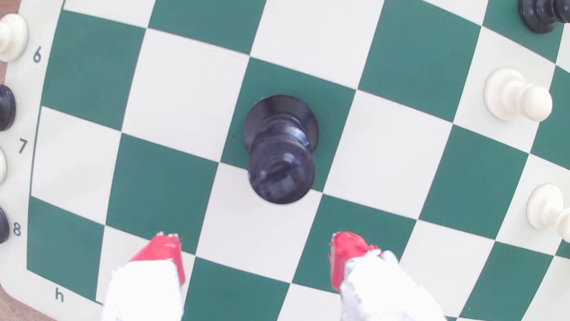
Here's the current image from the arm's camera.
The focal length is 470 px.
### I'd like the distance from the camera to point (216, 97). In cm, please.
15.4

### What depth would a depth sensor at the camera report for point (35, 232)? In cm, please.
16.7

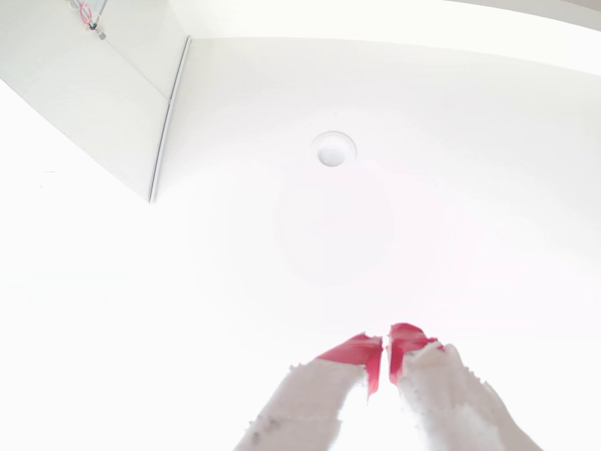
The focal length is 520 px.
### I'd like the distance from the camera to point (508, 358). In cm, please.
74.2

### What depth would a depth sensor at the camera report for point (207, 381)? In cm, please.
78.7

